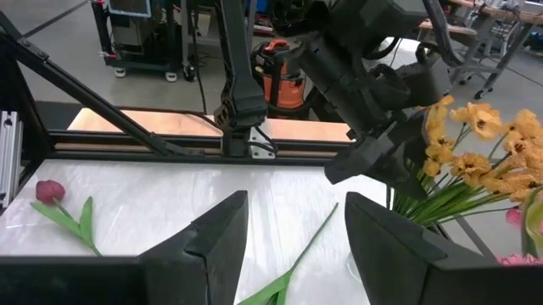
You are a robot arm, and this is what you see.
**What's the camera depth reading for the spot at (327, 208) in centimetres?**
52.3 centimetres.

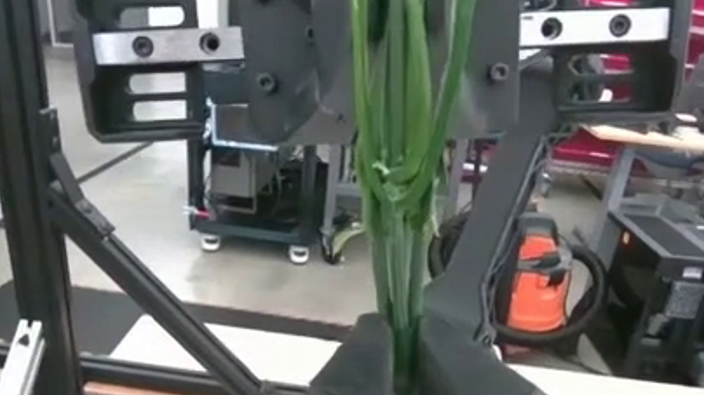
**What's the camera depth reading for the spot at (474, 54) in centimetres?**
15.6 centimetres.

